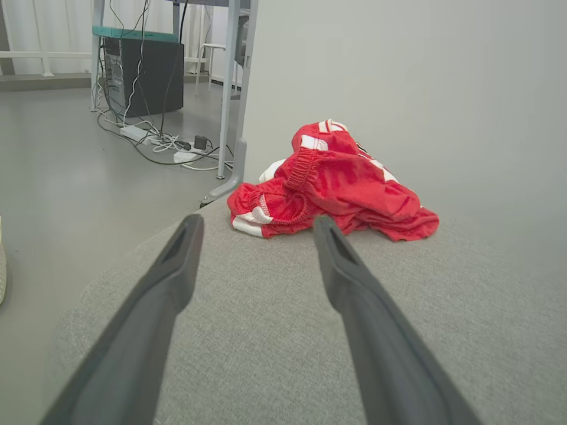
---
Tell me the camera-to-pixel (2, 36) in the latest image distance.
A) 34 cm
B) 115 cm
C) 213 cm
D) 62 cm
C)
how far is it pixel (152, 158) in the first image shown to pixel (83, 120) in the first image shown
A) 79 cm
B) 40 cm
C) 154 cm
A)
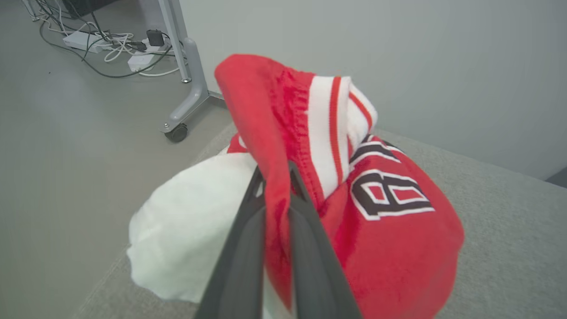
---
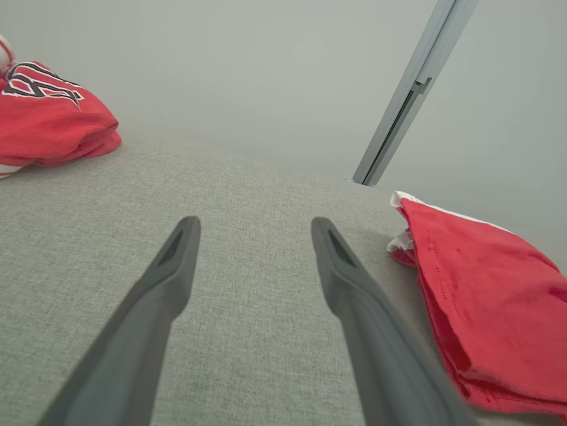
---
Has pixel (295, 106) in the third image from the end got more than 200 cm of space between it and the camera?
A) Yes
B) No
B)
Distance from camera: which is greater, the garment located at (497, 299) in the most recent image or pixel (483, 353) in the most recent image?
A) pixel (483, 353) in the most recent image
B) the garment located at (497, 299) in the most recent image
B)
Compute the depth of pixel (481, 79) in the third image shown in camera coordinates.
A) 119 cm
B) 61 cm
B)
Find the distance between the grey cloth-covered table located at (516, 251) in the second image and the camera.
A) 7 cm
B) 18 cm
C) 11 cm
B)
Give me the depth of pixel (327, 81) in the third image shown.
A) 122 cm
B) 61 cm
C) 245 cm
B)
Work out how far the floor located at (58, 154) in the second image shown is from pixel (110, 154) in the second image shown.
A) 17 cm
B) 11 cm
A)
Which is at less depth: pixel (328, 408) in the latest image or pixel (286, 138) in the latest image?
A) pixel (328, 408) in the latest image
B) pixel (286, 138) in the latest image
A)
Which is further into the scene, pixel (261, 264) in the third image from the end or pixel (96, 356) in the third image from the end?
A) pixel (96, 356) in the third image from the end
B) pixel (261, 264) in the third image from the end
B)
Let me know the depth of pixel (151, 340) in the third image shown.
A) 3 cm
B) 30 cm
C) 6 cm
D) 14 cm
C)
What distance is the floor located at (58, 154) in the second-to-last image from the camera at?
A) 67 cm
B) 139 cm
A)
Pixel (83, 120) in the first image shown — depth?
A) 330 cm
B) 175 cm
B)
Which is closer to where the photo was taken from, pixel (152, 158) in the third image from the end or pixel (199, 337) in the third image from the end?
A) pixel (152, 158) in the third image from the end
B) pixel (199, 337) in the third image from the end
B)
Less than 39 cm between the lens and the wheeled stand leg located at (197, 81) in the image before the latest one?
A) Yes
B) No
B)
